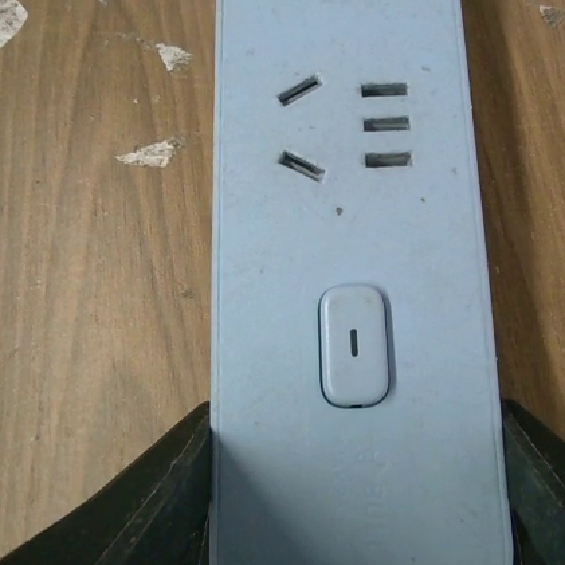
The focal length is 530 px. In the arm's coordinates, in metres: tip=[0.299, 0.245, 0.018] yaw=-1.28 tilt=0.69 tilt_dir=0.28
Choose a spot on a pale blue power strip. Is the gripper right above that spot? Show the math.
Pale blue power strip: pixel (352, 195)
Where the gripper would land: (359, 430)
Gap right in the image ≈ -0.001 m
Gap up in the image ≈ 0.038 m
Image right, in the arm's axes = (cos(yaw), sin(yaw)) = (cos(-1.28), sin(-1.28)) = (0.287, -0.958)
Image up, in the arm's axes = (-sin(yaw), cos(yaw)) = (0.958, 0.287)
Move = gap right × image right + gap up × image up = -0.001 × (0.287, -0.958) + 0.038 × (0.958, 0.287) = (0.036, 0.012) m
Goal = tip + move = (0.299, 0.245) + (0.036, 0.012) = (0.335, 0.257) m
Distance to move = √(0.036² + 0.012²) = 0.038 m
Lined up (within 0.02 m)? 0.038 ≥ 0.02, so no
